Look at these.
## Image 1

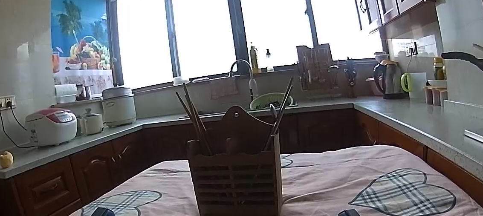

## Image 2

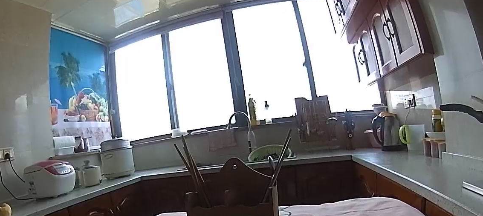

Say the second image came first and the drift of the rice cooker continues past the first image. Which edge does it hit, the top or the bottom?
The top.
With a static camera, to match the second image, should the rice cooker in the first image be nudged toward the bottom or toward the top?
Toward the bottom.
